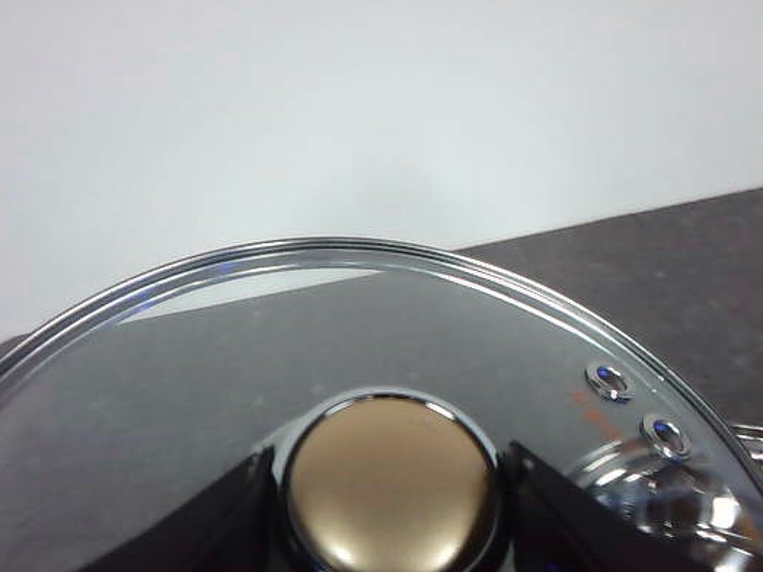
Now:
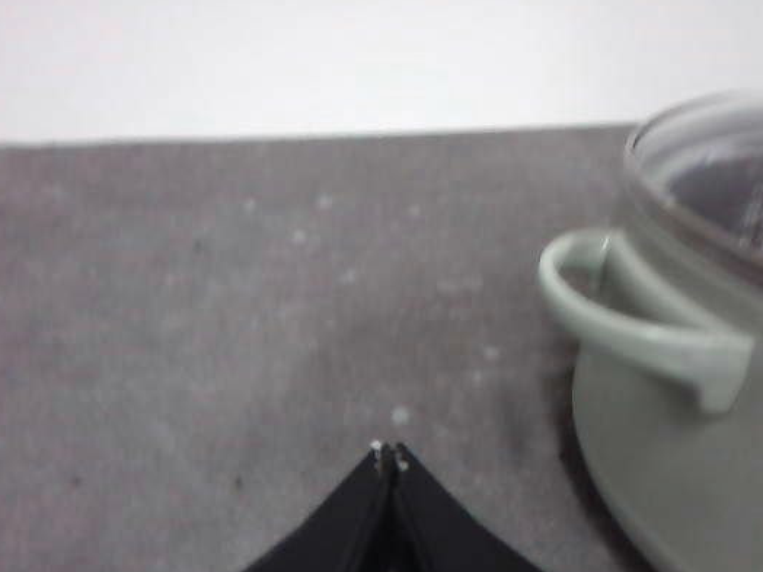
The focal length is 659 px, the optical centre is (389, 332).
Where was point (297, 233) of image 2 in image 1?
hidden
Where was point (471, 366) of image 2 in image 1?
out of view
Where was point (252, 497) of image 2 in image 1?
out of view
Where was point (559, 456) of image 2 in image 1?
out of view
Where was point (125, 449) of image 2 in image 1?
out of view
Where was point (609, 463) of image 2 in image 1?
out of view
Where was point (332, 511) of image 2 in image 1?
on the gripper
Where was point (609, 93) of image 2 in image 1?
[548, 213]
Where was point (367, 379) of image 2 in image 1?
out of view
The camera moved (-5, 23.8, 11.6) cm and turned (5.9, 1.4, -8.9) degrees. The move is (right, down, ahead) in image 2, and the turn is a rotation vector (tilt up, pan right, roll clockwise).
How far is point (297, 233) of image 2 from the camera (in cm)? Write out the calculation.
In image 1: hidden, so can't triangulate
Estimated depth ≈ 52.0 cm
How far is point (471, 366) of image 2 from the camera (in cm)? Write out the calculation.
In image 1: out of view, so can't triangulate
Estimated depth ≈ 36.8 cm
